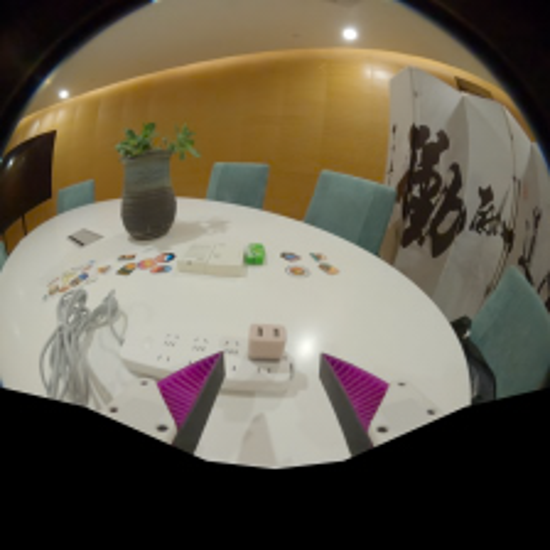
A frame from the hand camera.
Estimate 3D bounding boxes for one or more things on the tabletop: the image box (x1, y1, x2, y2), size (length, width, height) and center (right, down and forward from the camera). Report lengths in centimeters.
white power strip: [120, 329, 292, 393], [22.3, 6.9, 3.2], [-9.5, 11.1, 24.4] cm

